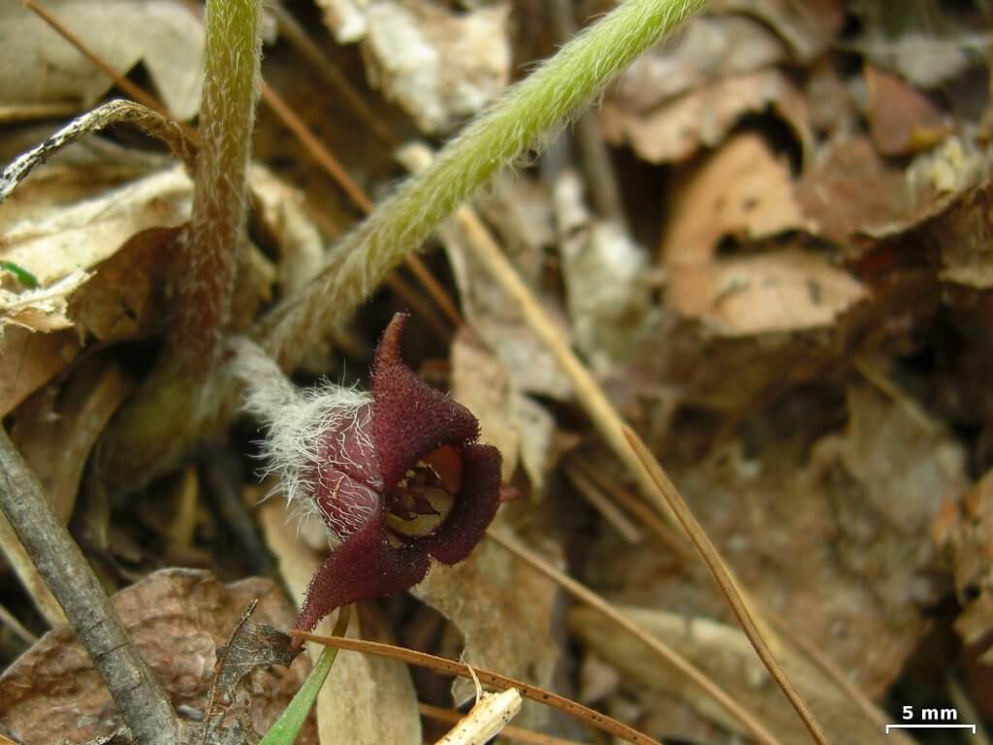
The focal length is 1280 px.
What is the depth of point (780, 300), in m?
0.089
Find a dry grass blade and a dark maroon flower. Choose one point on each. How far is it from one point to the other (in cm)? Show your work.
Dry grass blade: pixel (560, 353), depth ≈ 8.9 cm
Dark maroon flower: pixel (396, 486), depth ≈ 7.0 cm
Offset across the image ≈ 1.3 cm
Depth offset = 8.9 - 7.0 = 1.9 cm
Total distance = sqrt(offset across the image^2 + depth offset^2) = sqrt(1.3^2 + 1.9^2) = 2.3 cm
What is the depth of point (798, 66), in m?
0.100
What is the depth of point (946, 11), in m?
0.100
